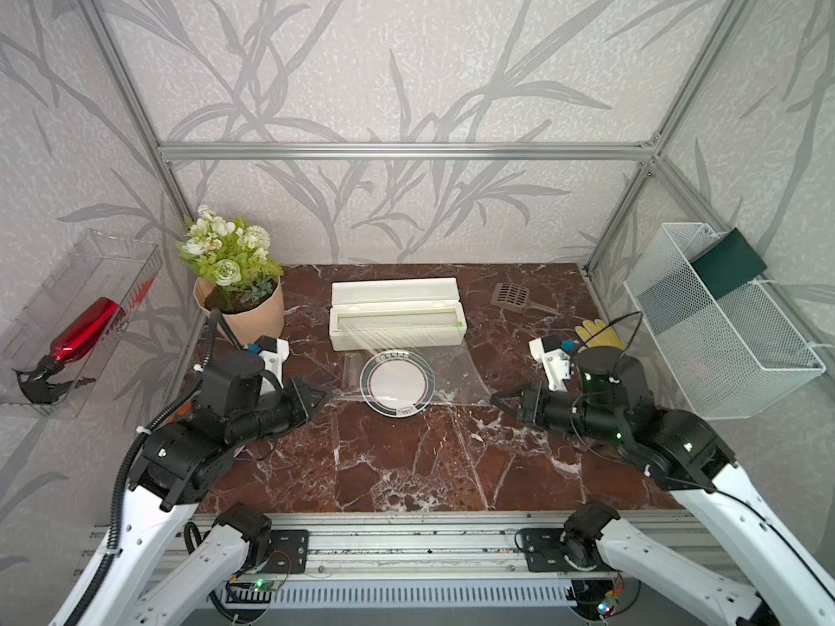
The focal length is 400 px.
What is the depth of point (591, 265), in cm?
124.9
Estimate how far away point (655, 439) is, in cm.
44.7
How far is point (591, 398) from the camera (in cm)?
50.5
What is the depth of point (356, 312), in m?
1.046
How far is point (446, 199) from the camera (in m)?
1.103
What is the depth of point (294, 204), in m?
1.106
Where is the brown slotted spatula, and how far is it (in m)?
(504, 294), 1.147 m
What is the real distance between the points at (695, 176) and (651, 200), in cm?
14.3
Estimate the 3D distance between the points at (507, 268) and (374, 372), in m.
0.549
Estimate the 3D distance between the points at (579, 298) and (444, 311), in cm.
42.6
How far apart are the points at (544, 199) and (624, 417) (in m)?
0.782
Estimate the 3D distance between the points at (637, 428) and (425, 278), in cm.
79.1
